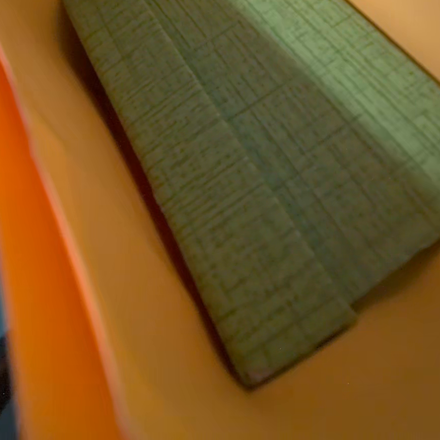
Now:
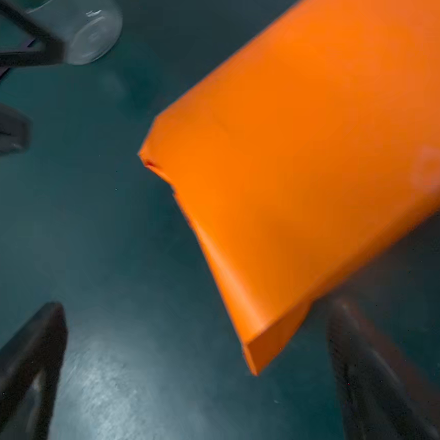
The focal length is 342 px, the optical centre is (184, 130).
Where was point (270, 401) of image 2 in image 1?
hidden
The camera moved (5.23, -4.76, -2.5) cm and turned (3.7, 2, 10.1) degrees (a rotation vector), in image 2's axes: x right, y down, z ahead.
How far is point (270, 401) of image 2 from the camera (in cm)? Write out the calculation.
Same point in image 1: hidden, so can't triangulate
Depth by eye ~ 21.2 cm
